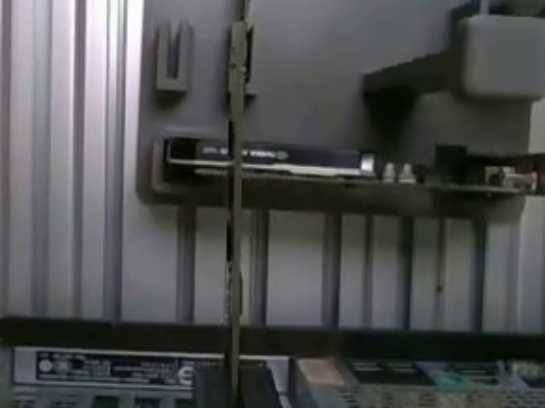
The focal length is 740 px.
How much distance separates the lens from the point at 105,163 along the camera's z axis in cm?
38.1

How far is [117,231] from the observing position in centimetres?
38.4

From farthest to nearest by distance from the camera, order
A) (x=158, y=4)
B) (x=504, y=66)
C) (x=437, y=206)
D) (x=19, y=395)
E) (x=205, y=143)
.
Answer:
1. (x=437, y=206)
2. (x=158, y=4)
3. (x=19, y=395)
4. (x=205, y=143)
5. (x=504, y=66)

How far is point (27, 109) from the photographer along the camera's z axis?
14.66 inches

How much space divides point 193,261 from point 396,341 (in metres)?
0.112

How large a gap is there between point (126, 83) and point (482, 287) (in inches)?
8.62

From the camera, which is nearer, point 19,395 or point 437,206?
point 19,395

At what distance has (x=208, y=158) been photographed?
318 mm

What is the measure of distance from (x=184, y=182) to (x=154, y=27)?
8.9 centimetres

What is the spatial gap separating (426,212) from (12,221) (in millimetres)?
220

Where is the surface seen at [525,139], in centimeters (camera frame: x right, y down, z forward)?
(13.2, -3.5, 41.0)

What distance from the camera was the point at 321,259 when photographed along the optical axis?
0.402 m

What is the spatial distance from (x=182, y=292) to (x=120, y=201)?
59 millimetres

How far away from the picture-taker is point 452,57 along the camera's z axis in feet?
0.890

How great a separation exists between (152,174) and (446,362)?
180mm

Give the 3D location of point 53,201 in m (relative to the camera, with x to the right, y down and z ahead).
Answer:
(-0.115, -0.001, 0.378)

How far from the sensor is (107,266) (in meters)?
0.385

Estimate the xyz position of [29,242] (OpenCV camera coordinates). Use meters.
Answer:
(-0.128, 0.020, 0.377)

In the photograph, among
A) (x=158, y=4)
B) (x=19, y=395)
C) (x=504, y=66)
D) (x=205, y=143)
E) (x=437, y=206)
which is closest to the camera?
(x=504, y=66)

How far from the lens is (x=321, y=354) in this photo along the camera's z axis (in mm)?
390

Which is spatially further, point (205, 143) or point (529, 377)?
point (529, 377)

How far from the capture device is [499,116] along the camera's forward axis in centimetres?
40.7

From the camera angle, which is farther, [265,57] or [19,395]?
[265,57]
